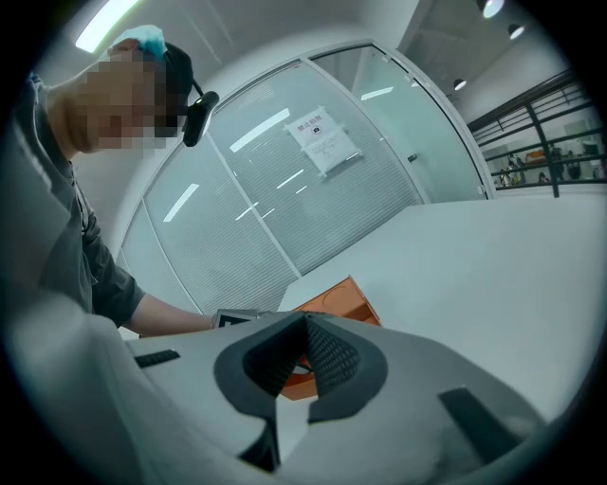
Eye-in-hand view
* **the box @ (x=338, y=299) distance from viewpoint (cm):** 36.9
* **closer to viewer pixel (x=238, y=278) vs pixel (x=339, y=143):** pixel (x=339, y=143)
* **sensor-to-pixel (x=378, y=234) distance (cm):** 78.8
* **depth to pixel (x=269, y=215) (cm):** 100.9
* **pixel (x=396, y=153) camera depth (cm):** 85.8
